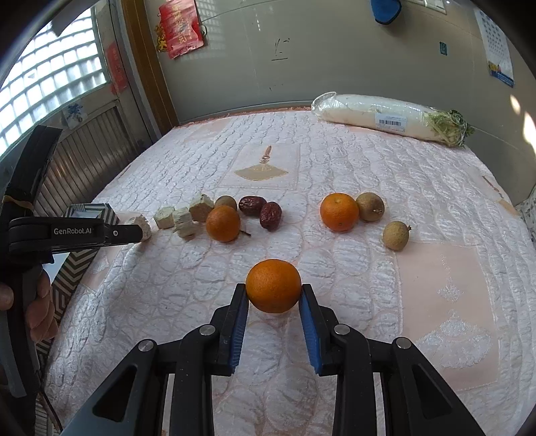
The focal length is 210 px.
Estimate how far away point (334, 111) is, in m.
0.325
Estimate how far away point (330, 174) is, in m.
0.238
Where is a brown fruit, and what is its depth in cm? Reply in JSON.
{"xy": [250, 205], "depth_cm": 20.0}
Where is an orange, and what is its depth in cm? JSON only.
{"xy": [272, 282], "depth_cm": 10.4}
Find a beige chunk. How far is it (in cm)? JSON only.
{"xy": [162, 217], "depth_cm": 21.4}
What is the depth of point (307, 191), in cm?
22.4
